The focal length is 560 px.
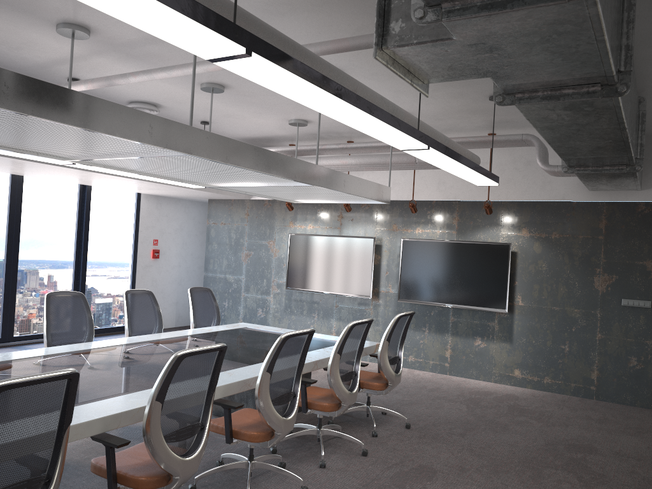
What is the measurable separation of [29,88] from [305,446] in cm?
353

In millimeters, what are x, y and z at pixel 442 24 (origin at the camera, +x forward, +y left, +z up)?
(2355, -487, 918)

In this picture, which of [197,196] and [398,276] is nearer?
[398,276]

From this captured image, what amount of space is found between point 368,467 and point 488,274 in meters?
4.07

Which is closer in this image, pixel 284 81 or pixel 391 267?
pixel 284 81

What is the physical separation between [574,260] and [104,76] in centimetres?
598

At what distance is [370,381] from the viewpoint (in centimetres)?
545

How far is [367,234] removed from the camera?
29.3ft

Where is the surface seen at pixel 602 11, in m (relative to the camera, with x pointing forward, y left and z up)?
(2.18, -1.07, 0.90)

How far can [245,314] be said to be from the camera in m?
10.1

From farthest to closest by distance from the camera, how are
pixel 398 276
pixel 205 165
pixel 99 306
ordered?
1. pixel 99 306
2. pixel 398 276
3. pixel 205 165

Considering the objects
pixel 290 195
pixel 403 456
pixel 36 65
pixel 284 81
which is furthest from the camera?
pixel 290 195

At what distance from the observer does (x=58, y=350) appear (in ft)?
15.3

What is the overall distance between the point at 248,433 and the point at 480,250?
5.05 meters

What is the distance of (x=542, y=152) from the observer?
6406 millimetres

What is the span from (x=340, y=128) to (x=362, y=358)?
363cm

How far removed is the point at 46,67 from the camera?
5572 mm

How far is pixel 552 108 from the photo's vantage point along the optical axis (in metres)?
3.53

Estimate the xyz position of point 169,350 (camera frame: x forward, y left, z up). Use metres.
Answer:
(4.97, 1.38, -0.93)

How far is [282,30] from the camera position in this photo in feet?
14.0

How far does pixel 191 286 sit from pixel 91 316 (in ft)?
19.9

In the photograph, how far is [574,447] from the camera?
17.3 ft

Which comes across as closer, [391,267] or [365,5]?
[365,5]
